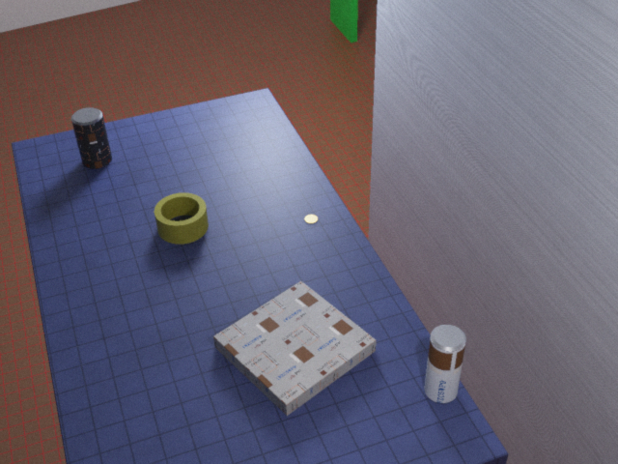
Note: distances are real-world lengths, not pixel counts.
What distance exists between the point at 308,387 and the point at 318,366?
4.4 centimetres

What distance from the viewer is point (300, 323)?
4.503ft

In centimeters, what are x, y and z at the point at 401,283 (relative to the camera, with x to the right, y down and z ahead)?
(26.7, 14.9, 232.1)

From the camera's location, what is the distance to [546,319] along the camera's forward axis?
1.594 m

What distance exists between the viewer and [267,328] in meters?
1.366

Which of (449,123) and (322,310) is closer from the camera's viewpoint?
(322,310)

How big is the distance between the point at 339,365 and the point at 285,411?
0.379 feet

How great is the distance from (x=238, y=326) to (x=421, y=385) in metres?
0.323

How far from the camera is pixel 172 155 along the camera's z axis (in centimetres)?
180.2

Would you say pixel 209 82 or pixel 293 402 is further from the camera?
pixel 209 82

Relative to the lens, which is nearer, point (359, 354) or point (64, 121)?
point (359, 354)

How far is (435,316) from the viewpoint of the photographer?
2.134 m

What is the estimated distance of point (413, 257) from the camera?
217.8cm

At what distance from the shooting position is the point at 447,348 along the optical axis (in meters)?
1.190

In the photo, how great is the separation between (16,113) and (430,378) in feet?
8.808

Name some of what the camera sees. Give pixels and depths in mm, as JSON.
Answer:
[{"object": "can", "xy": [92, 137], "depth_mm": 1710}]

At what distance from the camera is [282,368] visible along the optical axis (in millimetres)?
1299

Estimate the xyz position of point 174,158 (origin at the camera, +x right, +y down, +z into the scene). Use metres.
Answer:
(-0.301, -0.165, 1.793)
